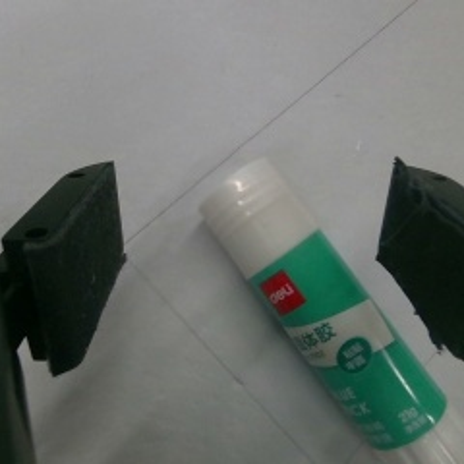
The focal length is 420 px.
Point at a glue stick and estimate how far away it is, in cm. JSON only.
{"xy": [379, 383], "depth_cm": 10.4}
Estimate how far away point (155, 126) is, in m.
0.139
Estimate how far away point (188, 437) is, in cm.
11.8
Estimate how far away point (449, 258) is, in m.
0.082
